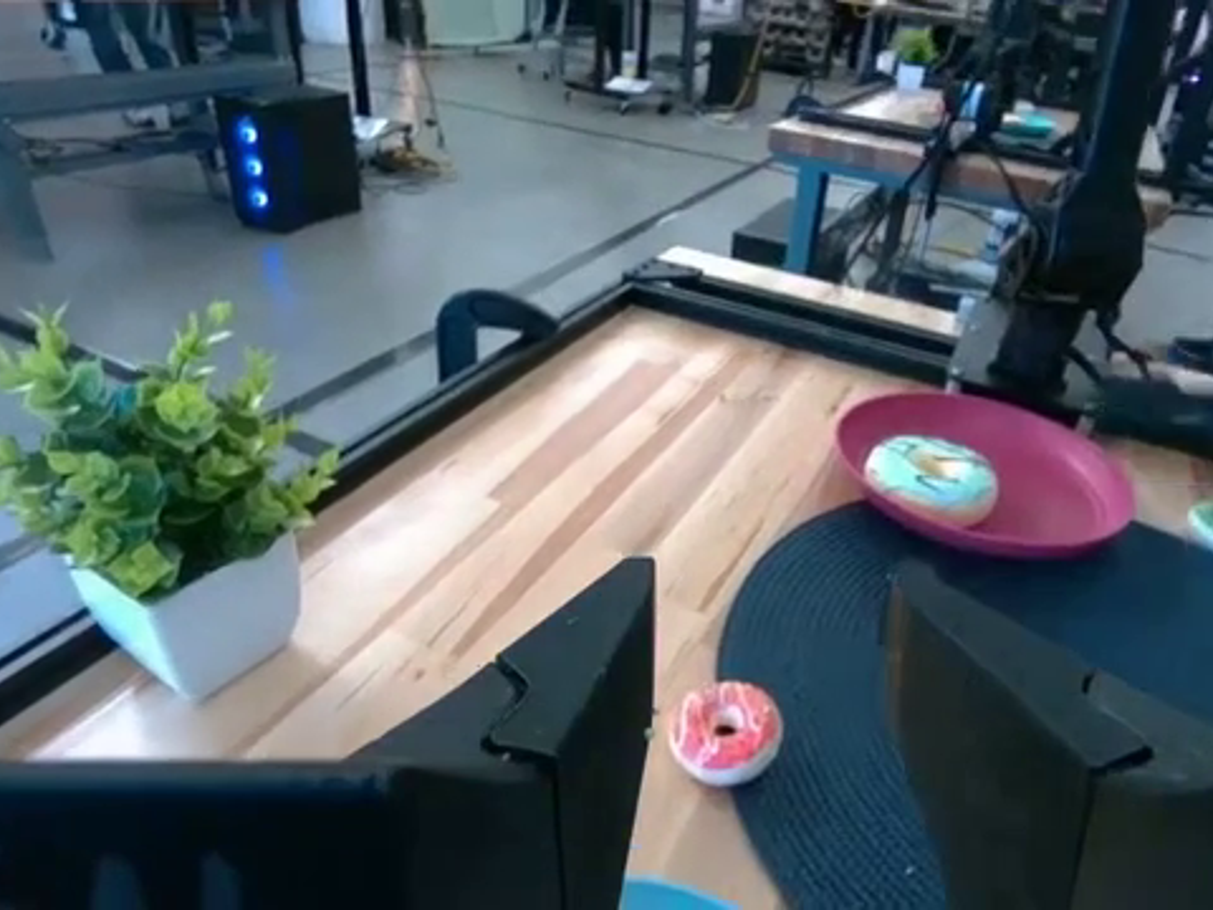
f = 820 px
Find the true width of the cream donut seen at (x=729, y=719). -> 5.1 centimetres
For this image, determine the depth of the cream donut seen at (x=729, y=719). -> 36.6 centimetres
